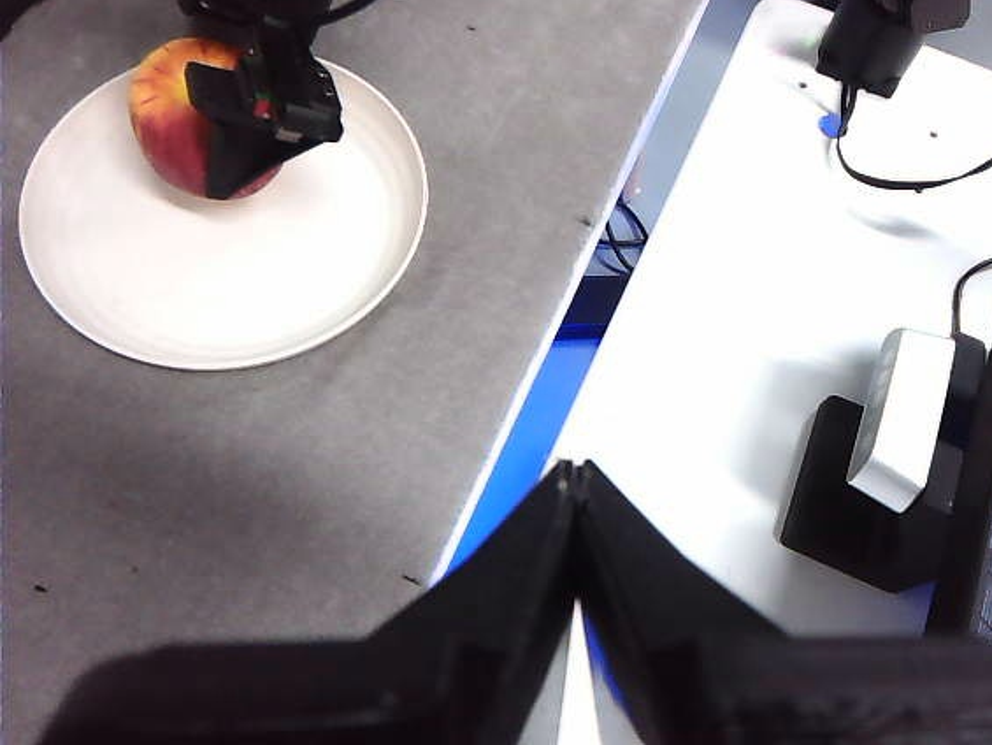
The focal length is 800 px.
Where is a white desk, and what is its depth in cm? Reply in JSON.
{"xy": [757, 343], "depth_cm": 47.2}
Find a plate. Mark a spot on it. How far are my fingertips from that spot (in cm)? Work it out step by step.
Where the fingertips would meet: at (581, 515), depth ~ 12.3 cm
Plate: at (211, 278), depth ~ 42.6 cm
Ahead = object depth - fingertip depth = 42.6 - 12.3 = 30.3 cm
Right of the fingertips ~ -19.4 cm
Down from the fingertips ~ -5.4 cm
Distance = sqrt(ahead**2 + right**2 + down**2) = sqrt(30.3**2 + (-19.4)**2 + (-5.4)**2) = 36.4 cm
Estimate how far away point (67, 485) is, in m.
0.377
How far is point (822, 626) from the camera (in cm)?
41.0
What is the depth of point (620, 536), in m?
0.100
